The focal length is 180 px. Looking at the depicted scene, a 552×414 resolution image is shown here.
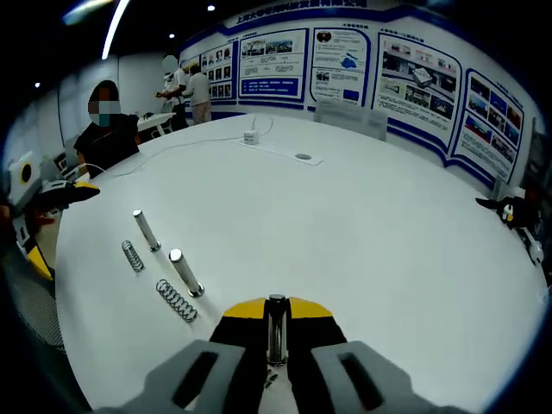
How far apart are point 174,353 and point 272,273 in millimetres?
128

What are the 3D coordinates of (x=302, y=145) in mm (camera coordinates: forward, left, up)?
(526, -71, 209)

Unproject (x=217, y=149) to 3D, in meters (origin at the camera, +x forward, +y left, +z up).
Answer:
(0.472, 0.174, 0.181)

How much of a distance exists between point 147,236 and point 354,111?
1081 millimetres

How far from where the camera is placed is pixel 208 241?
208 millimetres

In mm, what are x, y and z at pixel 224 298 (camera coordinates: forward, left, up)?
(153, 51, -81)

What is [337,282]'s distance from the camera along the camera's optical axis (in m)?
0.173

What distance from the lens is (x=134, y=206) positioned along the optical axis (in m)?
0.253

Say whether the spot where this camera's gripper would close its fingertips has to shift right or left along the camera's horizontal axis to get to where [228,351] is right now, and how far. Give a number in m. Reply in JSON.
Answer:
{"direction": "left", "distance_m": 0.023}

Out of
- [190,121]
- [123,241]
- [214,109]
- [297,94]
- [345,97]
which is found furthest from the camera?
[190,121]

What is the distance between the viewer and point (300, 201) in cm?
28.4

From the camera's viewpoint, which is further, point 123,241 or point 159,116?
point 159,116

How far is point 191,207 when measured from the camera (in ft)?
0.850

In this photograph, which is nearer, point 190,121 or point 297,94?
point 297,94

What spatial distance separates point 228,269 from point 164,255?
8.5cm

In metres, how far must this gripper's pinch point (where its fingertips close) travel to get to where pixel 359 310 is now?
0.084

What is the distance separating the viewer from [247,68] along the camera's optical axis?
81.33 inches

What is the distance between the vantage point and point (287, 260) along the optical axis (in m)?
0.195

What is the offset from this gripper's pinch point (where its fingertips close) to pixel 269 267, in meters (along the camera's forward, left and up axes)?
(0.060, 0.014, 0.004)

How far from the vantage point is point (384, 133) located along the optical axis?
2.751 feet

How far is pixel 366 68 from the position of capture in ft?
4.246

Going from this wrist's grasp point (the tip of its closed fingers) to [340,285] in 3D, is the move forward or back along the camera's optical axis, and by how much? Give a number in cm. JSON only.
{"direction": "forward", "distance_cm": 4.4}

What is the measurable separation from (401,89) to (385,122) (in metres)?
1.070

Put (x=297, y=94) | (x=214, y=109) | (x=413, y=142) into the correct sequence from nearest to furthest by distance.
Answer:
1. (x=413, y=142)
2. (x=297, y=94)
3. (x=214, y=109)

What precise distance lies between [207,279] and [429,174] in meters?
0.720

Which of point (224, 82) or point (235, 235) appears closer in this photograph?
point (235, 235)

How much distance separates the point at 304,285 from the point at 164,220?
215mm
